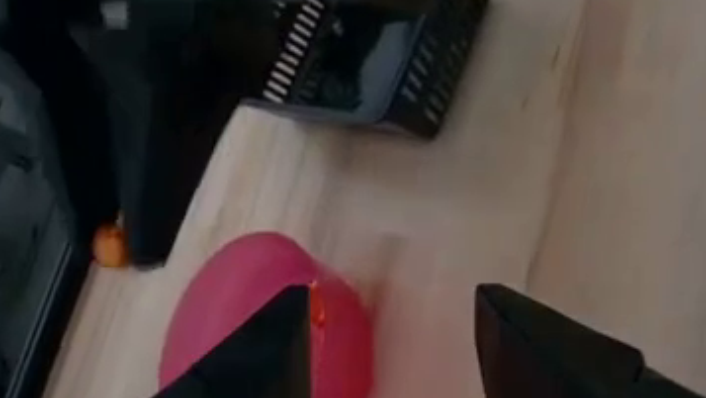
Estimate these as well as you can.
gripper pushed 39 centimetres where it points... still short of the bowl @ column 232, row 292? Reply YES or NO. NO.
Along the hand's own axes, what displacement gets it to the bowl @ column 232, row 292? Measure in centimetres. left 7.0, then down 10.1, then forward 19.9
